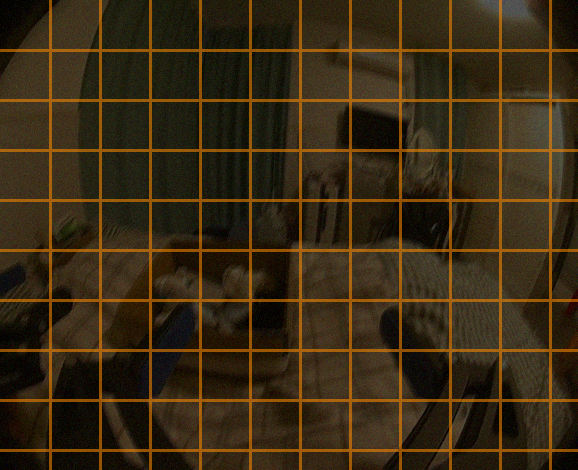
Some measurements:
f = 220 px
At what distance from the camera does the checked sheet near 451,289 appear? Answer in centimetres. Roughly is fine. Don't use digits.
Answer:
Thirty-five centimetres.
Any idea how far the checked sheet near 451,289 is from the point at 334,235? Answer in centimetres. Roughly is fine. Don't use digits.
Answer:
One hundred seventy-six centimetres.
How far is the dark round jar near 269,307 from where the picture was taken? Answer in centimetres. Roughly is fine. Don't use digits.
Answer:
Thirty-three centimetres.
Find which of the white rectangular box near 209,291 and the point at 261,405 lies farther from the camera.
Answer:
The white rectangular box near 209,291.
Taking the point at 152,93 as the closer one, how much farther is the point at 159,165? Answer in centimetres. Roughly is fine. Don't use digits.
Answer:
Thirty-three centimetres.
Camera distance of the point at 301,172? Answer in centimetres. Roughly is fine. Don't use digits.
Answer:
Two hundred twenty-three centimetres.
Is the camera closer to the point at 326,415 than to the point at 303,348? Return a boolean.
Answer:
True
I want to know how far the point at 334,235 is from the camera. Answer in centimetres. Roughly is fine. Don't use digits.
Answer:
Two hundred ten centimetres.
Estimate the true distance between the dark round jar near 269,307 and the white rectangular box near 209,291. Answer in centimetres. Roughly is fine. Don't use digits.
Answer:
Ten centimetres.
